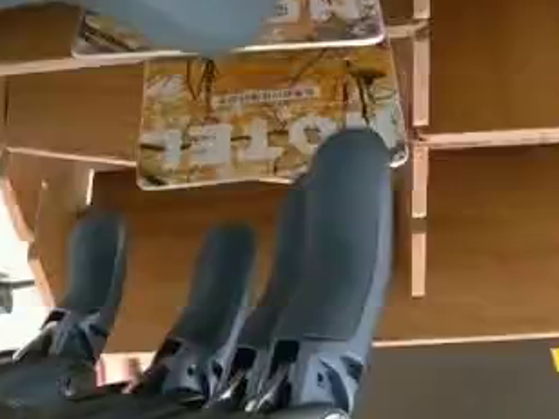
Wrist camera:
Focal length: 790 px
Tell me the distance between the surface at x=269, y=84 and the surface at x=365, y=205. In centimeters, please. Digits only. 4.8
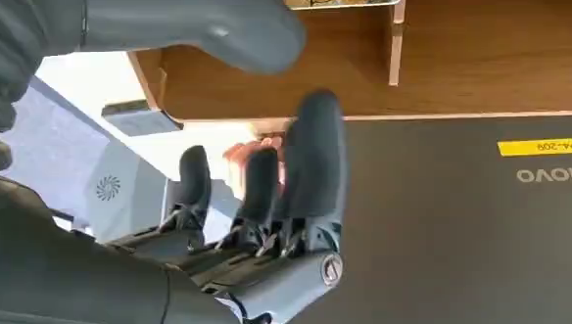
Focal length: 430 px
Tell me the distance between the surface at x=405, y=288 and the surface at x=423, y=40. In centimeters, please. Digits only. 13.7
